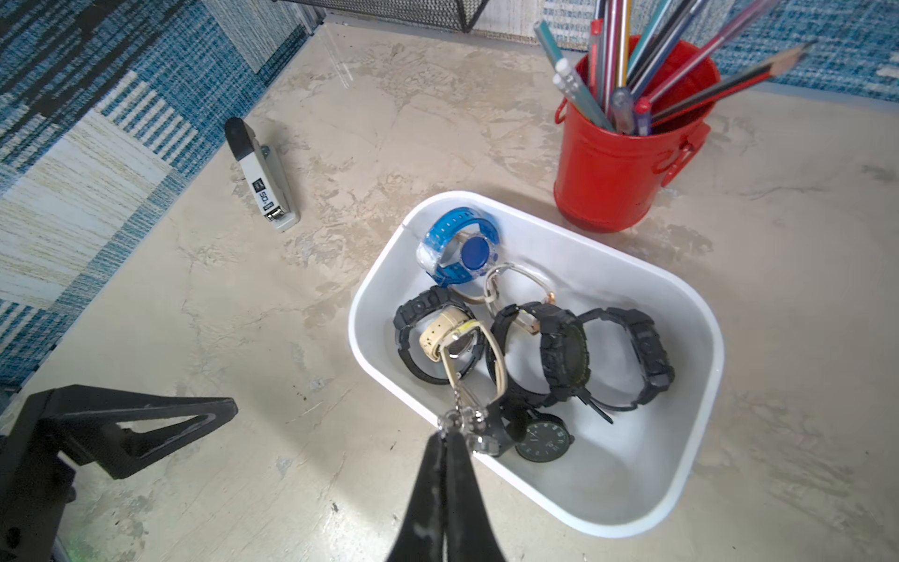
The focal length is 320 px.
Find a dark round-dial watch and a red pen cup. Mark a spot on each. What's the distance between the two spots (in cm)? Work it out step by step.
Dark round-dial watch: at (548, 439), depth ≈ 23.1 cm
Red pen cup: at (616, 170), depth ≈ 24.2 cm
Offset across the image ≈ 19.5 cm
Depth offset = 24.2 − 23.1 = 1.1 cm
Distance = √(offset across the image² + depth offset²) = √(19.5² + 1.1²) = 19.5 cm
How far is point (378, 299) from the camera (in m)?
0.288
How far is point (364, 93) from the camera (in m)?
0.470
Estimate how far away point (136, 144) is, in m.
0.473
